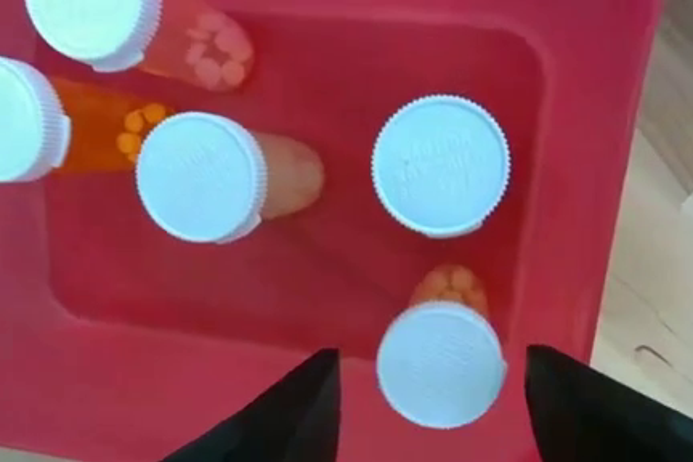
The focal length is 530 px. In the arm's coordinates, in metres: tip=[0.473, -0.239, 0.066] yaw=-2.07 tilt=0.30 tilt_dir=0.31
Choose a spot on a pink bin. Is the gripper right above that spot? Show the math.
Pink bin: at (364, 275)
Going straight down, the gripper lands at: (446, 376)
Offset right in the picture ≈ -0.034 m
Offset up in the picture ≈ 0.012 m
Picture right, in the arm's axes = (cos(yaw), sin(yaw)) = (cos(-2.07), sin(-2.07)) = (-0.479, -0.878)
Picture up, in the arm's axes = (-sin(yaw), cos(yaw)) = (0.878, -0.479)
Move = offset right × picture right + offset up × picture up = -0.034 × (-0.479, -0.878) + 0.012 × (0.878, -0.479) = (0.027, 0.024) m
Target = tip + move = (0.473, -0.239) + (0.027, 0.024) = (0.500, -0.215) m
Length of the move = √(0.027² + 0.024²) = 0.036 m
Lined up (within 0.02 m)? 0.036 ≥ 0.02, so no
